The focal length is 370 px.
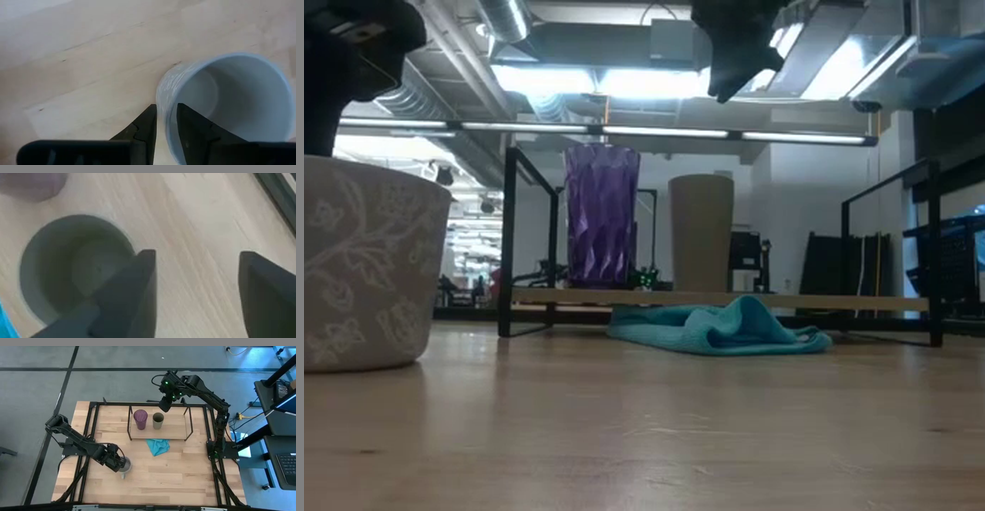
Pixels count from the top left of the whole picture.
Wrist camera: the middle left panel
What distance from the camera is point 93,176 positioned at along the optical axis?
364 mm

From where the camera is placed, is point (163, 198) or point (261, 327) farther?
point (163, 198)

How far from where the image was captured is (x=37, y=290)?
254 mm

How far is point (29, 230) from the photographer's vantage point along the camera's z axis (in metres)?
0.362

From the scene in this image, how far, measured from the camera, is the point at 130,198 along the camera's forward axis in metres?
0.364

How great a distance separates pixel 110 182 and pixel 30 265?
14.7 centimetres

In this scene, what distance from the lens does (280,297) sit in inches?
3.06

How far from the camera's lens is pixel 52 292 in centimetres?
29.5

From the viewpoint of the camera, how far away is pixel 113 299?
0.078m

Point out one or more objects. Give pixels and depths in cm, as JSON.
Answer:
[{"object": "olive cup", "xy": [73, 267], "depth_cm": 35.9}]

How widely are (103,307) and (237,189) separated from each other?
362mm

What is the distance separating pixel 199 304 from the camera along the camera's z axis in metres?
0.362

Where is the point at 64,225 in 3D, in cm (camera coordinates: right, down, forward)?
(-5.4, -2.0, 24.2)

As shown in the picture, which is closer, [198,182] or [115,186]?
[115,186]

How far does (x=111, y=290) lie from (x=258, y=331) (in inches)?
1.48

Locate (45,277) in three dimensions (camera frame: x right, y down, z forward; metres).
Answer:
(-0.075, 0.015, 0.280)

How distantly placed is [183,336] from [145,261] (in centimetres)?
27.4

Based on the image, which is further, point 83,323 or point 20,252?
point 20,252
